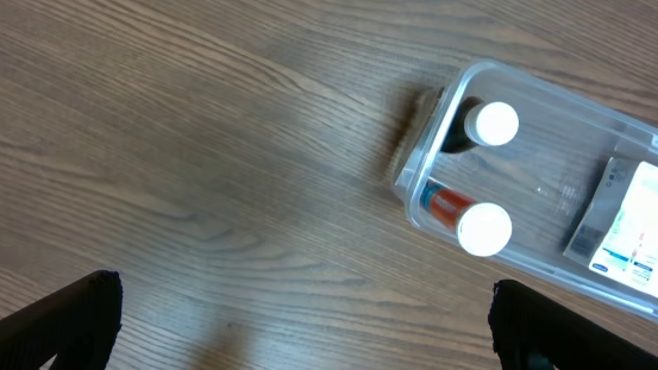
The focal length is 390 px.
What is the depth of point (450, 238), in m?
0.282
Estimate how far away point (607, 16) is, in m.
0.375
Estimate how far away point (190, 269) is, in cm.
37.4
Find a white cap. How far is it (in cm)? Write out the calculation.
Position in the image: (492, 121)
Edge pixels: (491, 102), (491, 145)
Size in pixels = 145 - 102 = 43 px
Physical size ≈ 2.9 cm
Distance from the camera = focal length * physical size / size in pixels = 390 * 2.9 / 43 = 26.3 cm
